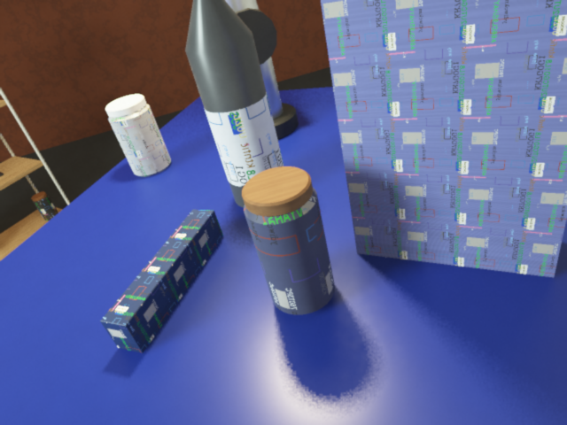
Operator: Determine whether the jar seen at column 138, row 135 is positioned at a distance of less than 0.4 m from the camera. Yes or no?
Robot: no
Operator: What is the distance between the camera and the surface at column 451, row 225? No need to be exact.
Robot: Measured from the camera, the surface at column 451, row 225 is 0.44 m away.
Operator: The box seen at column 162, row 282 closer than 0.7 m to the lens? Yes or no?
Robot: yes
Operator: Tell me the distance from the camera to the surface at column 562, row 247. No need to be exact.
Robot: The estimated depth of the surface at column 562, row 247 from the camera is 0.45 m.
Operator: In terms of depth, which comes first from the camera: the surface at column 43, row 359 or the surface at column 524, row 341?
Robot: Comparing the surface at column 43, row 359 with the surface at column 524, row 341, the nearer to the camera is the surface at column 524, row 341.
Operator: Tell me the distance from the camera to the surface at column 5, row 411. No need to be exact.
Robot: The depth of the surface at column 5, row 411 is 0.43 m.
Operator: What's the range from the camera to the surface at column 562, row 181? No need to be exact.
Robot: The scene depth at the surface at column 562, row 181 is 0.36 m.
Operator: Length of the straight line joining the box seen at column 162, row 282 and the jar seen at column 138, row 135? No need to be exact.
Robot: A straight line from the box seen at column 162, row 282 to the jar seen at column 138, row 135 would be 0.37 m long.
